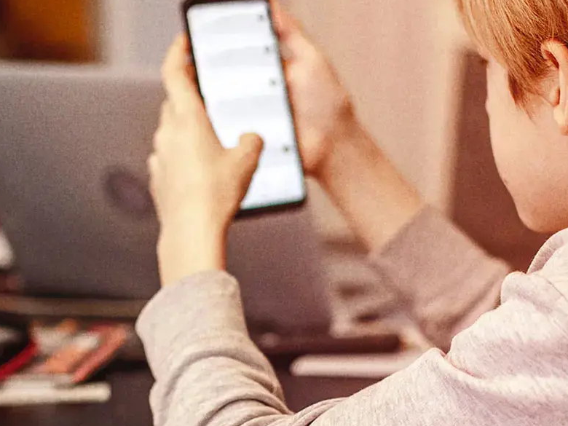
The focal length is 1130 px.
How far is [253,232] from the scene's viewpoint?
44.8 inches

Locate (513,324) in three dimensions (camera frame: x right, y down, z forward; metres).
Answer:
(0.12, 0.06, 0.61)

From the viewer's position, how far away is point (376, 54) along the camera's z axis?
85.1 inches

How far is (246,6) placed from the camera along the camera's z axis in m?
0.99

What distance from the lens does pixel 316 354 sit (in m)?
1.13

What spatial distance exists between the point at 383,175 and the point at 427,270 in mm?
101

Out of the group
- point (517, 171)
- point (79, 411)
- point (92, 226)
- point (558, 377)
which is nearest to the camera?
point (558, 377)

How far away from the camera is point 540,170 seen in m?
0.74

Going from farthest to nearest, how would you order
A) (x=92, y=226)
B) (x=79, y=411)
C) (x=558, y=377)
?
(x=92, y=226), (x=79, y=411), (x=558, y=377)

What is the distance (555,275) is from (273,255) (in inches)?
22.5

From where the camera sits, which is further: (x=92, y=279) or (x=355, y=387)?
(x=92, y=279)

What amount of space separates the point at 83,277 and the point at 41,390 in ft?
0.98

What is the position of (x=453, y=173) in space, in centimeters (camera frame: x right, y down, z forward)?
(21, -5, 142)

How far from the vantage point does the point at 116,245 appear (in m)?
1.27

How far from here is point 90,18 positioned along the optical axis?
4.17m

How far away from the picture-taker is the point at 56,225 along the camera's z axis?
1.29 metres

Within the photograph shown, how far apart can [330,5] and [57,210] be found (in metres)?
1.11

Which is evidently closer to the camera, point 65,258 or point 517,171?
point 517,171

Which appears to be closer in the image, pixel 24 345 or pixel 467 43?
pixel 24 345

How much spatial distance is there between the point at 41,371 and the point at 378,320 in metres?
0.40

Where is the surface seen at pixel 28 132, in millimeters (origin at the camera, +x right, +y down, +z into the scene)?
(-274, -86, 1217)

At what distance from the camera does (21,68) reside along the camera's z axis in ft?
3.91

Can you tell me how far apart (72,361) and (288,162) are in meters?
0.29
